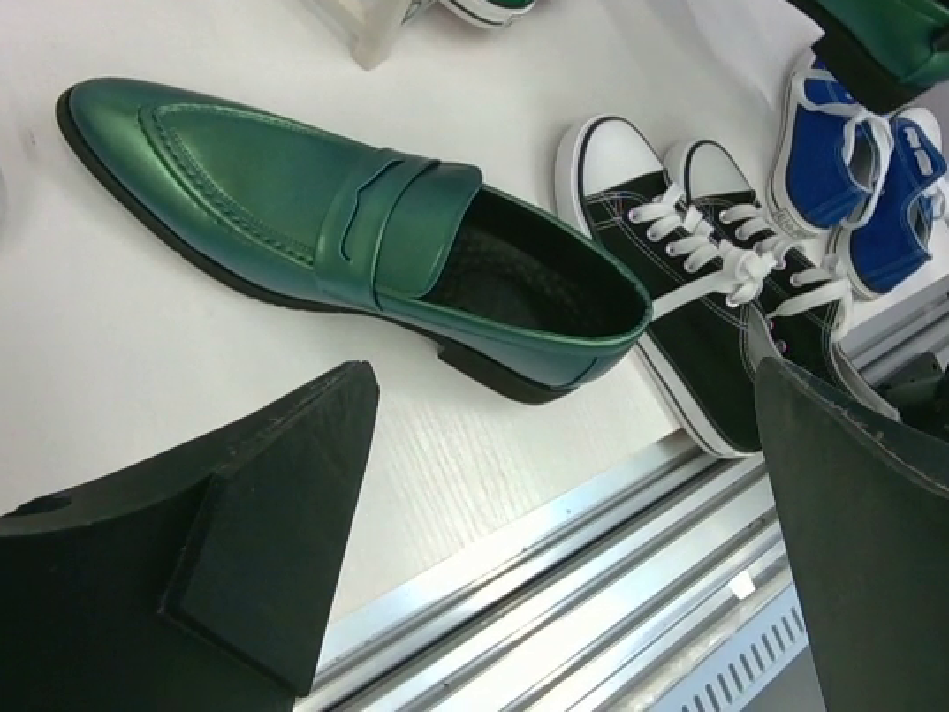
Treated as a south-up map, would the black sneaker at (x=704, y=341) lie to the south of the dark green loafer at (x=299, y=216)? no
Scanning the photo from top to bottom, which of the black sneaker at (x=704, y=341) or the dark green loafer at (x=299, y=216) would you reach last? the black sneaker
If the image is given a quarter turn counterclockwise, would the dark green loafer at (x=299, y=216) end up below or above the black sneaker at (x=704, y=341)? below
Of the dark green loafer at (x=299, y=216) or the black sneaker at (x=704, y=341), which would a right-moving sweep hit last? the black sneaker
